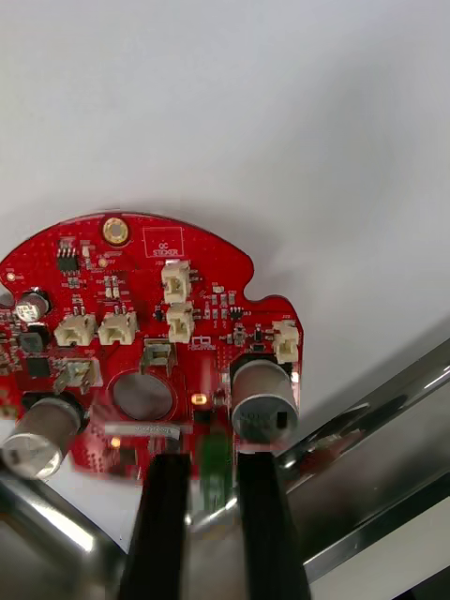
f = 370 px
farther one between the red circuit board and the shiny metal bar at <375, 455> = the shiny metal bar
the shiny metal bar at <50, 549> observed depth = 12.6 cm
